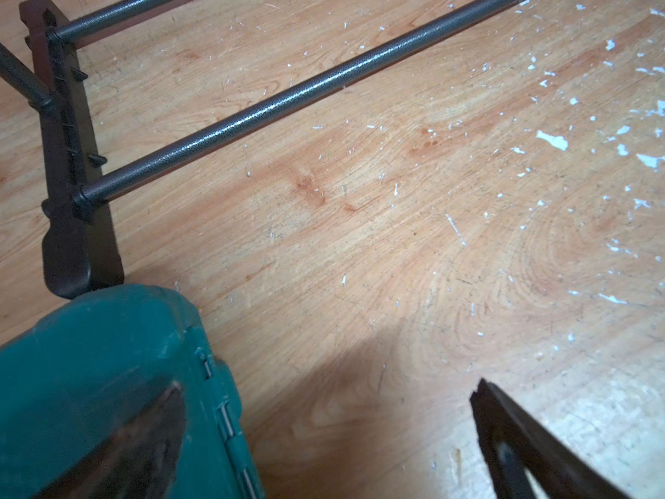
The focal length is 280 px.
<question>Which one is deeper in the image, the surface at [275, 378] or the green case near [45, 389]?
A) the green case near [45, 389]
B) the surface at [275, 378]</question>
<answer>B</answer>
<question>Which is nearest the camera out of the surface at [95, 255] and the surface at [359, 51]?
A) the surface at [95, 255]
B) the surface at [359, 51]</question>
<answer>A</answer>
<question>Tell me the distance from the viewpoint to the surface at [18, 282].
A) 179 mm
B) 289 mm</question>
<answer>A</answer>
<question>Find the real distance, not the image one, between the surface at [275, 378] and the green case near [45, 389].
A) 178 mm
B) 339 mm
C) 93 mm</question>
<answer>C</answer>
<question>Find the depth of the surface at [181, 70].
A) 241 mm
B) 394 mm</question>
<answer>A</answer>
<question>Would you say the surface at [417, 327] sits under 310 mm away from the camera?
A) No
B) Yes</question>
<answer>B</answer>
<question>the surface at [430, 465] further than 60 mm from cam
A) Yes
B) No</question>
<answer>A</answer>
